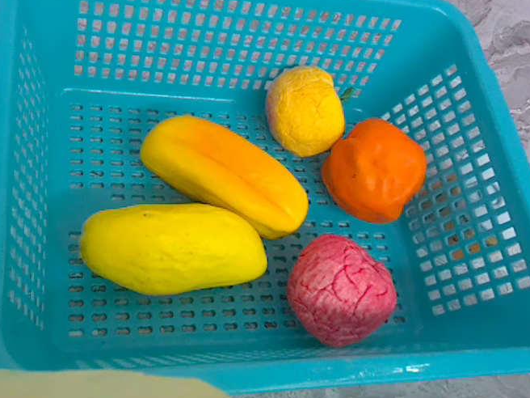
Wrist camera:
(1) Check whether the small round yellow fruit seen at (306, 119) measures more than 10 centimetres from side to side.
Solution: Nope
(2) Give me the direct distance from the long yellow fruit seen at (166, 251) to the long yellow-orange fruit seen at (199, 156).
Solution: 7.3 centimetres
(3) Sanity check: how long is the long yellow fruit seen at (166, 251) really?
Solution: 12.1 centimetres
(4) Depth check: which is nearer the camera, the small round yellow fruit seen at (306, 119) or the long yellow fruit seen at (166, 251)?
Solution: The long yellow fruit
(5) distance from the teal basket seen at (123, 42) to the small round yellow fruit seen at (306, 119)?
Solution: 14.8 centimetres
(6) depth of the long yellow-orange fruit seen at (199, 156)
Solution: 38.3 centimetres
